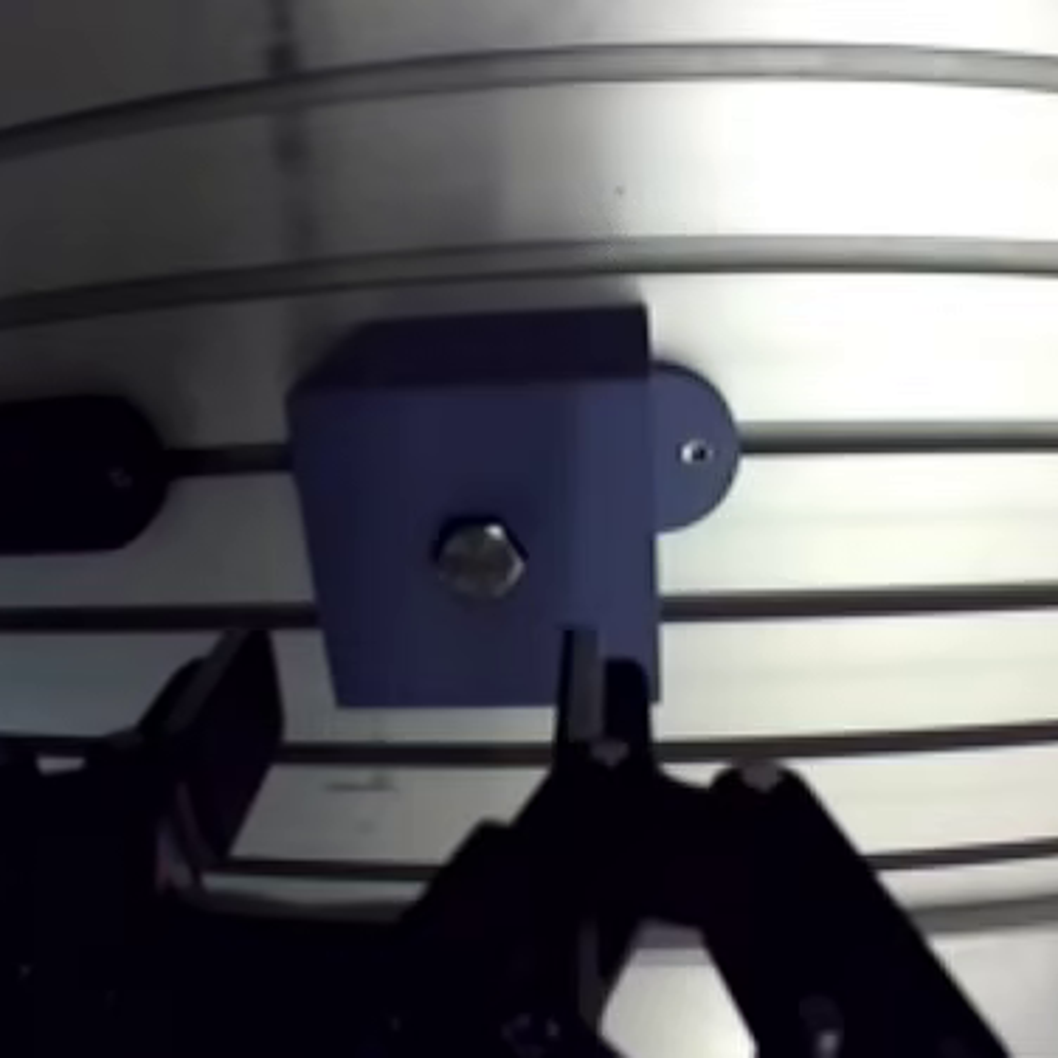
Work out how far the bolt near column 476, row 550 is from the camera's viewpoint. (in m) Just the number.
0.222

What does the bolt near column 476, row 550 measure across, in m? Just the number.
0.019

